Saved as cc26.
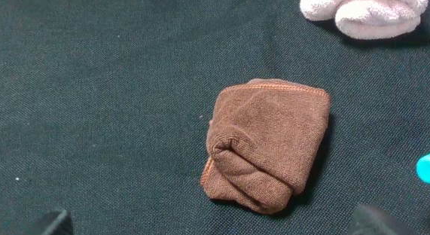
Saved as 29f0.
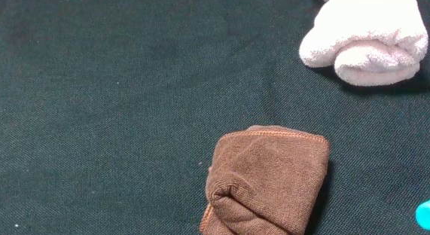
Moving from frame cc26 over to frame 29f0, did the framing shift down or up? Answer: Up
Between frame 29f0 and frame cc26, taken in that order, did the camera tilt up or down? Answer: Down
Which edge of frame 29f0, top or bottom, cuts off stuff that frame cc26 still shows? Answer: Bottom
